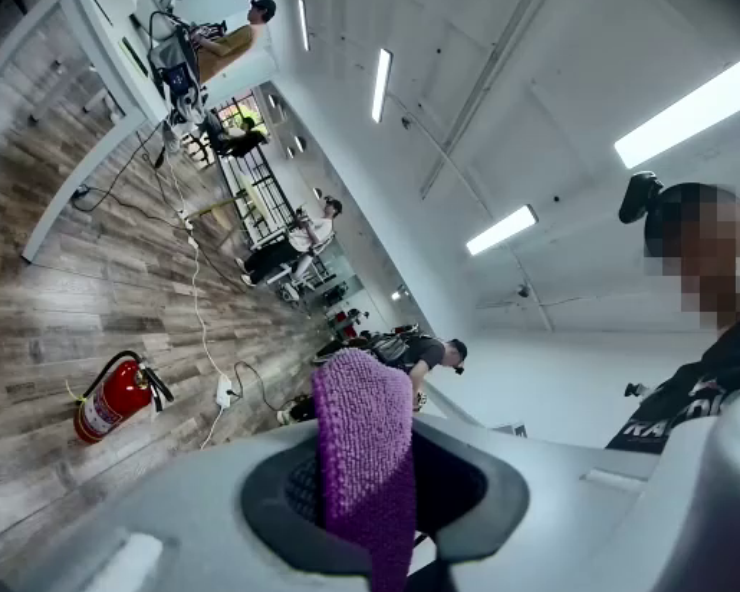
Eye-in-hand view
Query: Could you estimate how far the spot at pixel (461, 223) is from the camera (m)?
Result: approx. 3.34 m
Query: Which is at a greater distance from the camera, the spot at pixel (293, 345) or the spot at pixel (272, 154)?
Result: the spot at pixel (272, 154)
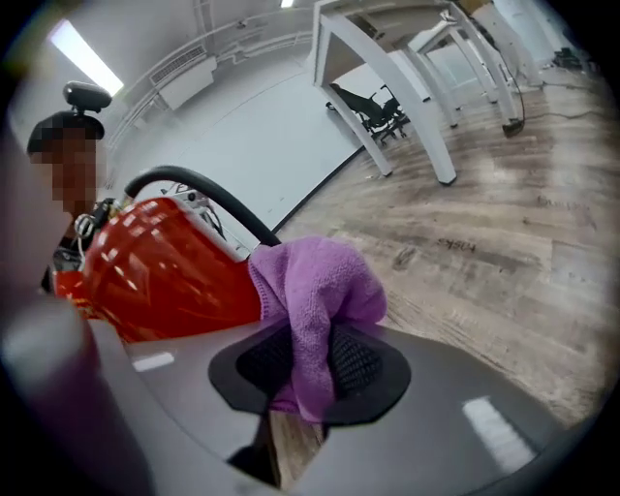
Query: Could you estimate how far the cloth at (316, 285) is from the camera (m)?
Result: approx. 0.09 m
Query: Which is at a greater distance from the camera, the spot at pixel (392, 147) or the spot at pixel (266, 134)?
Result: the spot at pixel (266, 134)
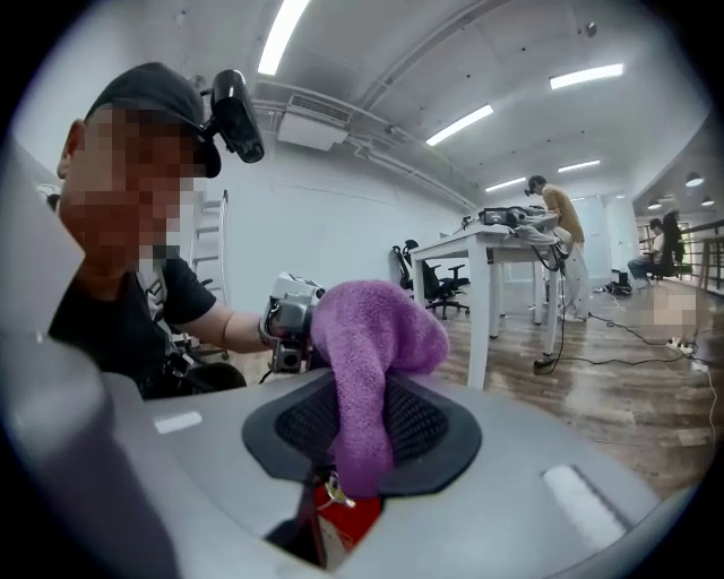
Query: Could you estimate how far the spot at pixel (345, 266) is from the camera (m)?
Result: approx. 2.72 m
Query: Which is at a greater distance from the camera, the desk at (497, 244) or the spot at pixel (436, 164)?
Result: the spot at pixel (436, 164)
